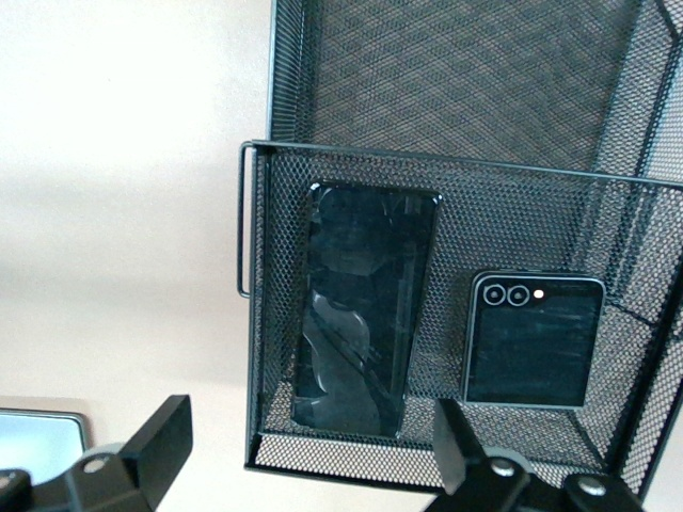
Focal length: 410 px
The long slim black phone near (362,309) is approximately 0.067 m in width.
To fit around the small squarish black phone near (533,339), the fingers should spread 0.072 m.
